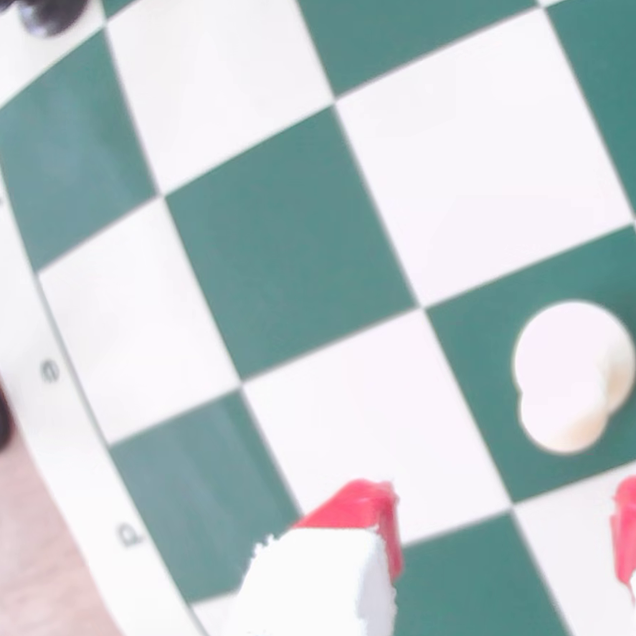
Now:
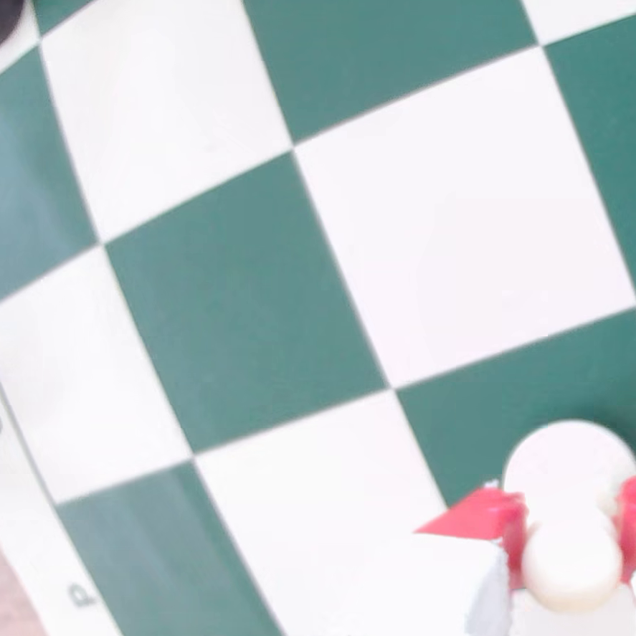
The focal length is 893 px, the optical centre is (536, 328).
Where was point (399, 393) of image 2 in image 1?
[428, 311]
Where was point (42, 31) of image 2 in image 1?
[108, 15]
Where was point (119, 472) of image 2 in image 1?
[172, 406]
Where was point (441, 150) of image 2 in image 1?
[460, 98]
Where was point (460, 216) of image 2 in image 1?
[478, 153]
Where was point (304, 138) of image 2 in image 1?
[344, 93]
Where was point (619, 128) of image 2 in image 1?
[609, 72]
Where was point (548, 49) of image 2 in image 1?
[548, 9]
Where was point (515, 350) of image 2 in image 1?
[529, 266]
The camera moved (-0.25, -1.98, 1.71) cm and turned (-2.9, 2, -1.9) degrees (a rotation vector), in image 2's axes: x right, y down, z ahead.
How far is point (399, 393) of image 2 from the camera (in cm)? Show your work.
Same point in image 1: (428, 311)
Lens distortion: small
Corrected for the turn = (428, 311) rotated by (2.9, -2, 1.9) degrees = (397, 261)
Parallax in y = 261 - 393 = -132 px
Pixels from centre = 261 - 328 = -67 px
Depth = (focal length * move down - pixels from centre * move ahead) / parallax = (893 * (-1.98) - (-67) * 1.71) / (-132) = (-1768.14 - (-114.57)) / (-132) = -1653.57 / (-132) = 12.5 cm
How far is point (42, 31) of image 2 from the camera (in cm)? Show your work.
Same point in image 1: (108, 15)
Lens distortion: too large to triangulate
Depth ~ 11.6 cm
